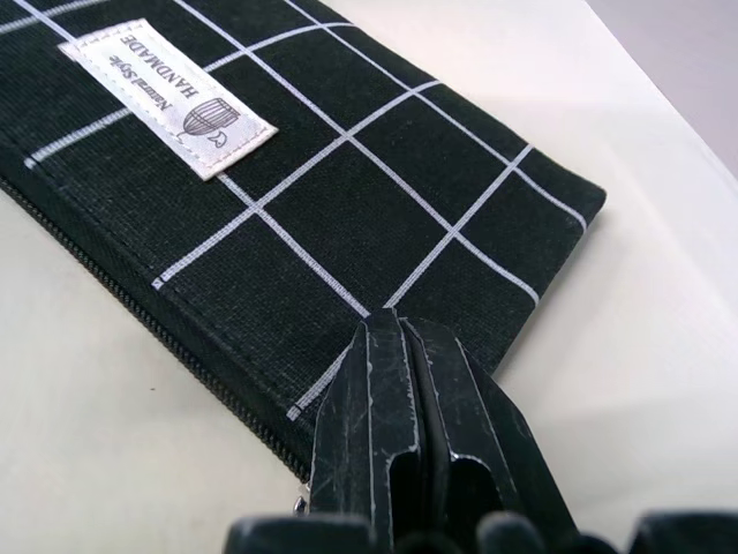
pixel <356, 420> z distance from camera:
6.2 cm.
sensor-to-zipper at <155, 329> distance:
10.2 cm.
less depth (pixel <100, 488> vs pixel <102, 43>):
Pixel <100, 488>.
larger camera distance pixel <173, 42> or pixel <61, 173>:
Pixel <173, 42>.
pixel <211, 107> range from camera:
12.4 cm.
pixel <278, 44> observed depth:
14.5 cm.
